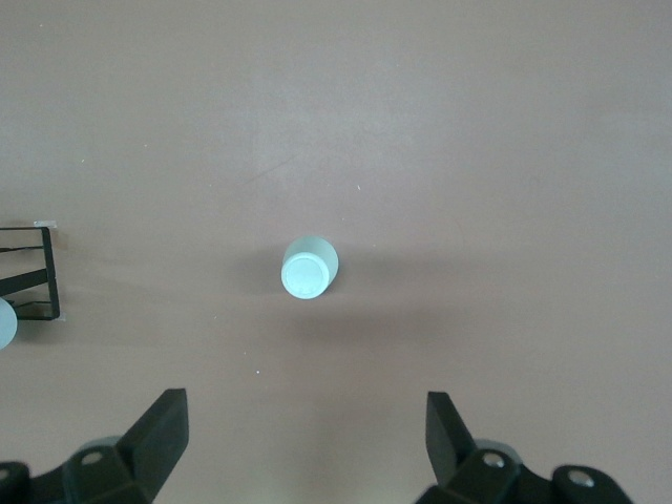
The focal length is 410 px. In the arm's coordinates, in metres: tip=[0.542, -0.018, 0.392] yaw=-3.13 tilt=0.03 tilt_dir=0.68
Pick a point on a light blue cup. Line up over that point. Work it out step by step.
Light blue cup: at (311, 259)
Going straight down, the gripper lands at: (334, 261)
Gap right in the picture ≈ -0.025 m
Gap up in the picture ≈ 0.011 m
Picture right, in the arm's axes = (cos(yaw), sin(yaw)) = (cos(-3.13), sin(-3.13)) = (-1.000, -0.012)
Picture up, in the arm's axes = (-sin(yaw), cos(yaw)) = (0.012, -1.000)
Move = gap right × picture right + gap up × picture up = -0.025 × (-1.000, -0.012) + 0.011 × (0.012, -1.000) = (0.025, -0.011) m
Target = tip + move = (0.542, -0.018) + (0.025, -0.011) = (0.567, -0.029) m
Distance to move = √(0.025² + (-0.011)²) = 0.027 m
Lined up before moving (within 0.02 m)? 0.027 ≥ 0.02, so no
